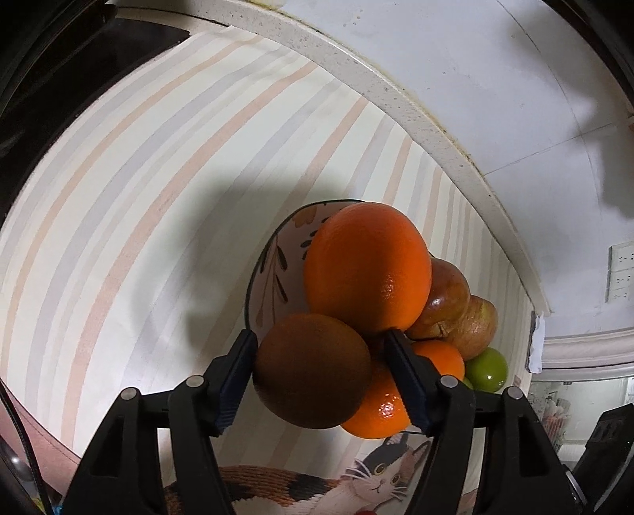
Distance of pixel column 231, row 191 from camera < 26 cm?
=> yes
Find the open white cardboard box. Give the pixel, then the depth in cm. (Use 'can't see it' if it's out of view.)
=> can't see it
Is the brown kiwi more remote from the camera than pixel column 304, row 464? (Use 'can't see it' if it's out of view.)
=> no
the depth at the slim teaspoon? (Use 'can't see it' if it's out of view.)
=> can't see it
